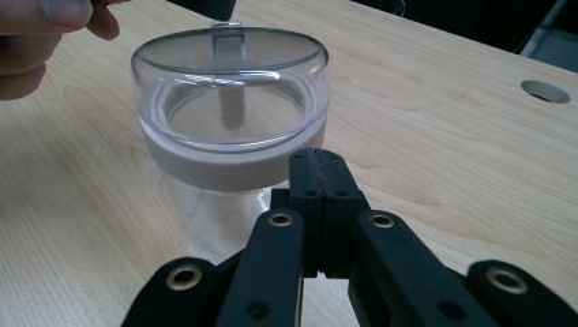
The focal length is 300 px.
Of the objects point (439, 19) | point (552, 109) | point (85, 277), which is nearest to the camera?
point (85, 277)

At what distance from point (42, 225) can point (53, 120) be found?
0.114 meters

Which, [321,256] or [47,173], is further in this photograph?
[47,173]

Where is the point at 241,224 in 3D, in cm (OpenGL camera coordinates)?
(-3.0, -3.9, -19.0)

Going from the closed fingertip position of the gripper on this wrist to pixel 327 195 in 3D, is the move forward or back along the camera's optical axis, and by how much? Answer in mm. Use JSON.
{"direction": "back", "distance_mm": 31}

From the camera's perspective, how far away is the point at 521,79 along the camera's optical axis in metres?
0.352

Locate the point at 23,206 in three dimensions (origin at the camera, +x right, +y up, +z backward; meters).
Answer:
(-0.171, -0.028, -0.191)

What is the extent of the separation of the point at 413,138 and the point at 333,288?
15.9cm

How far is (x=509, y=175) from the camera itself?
0.773ft

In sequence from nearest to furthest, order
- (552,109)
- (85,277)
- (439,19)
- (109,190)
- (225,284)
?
(225,284)
(85,277)
(109,190)
(552,109)
(439,19)

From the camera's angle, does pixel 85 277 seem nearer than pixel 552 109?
Yes

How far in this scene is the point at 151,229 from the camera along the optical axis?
18.3 centimetres

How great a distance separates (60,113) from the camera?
25.9 centimetres

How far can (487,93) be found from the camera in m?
0.325

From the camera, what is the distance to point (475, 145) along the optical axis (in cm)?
26.0

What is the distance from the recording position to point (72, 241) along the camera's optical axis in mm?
175

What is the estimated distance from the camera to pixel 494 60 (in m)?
0.383

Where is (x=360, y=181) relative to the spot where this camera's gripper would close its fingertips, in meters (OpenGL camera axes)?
(0.045, -0.007, -0.109)

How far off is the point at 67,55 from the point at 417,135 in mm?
385

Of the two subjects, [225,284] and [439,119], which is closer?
[225,284]

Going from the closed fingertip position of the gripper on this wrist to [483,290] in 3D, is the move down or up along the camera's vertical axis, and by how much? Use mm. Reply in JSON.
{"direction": "down", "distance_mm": 17}

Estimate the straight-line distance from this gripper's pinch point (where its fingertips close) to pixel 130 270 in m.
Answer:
0.123

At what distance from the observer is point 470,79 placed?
34.5 centimetres

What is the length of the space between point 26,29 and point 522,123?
37.6 centimetres

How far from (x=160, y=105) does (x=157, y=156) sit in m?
0.024

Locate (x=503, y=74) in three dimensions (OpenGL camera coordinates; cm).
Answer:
(26.3, 10.9, -35.9)

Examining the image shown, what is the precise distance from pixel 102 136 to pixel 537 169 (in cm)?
35.8
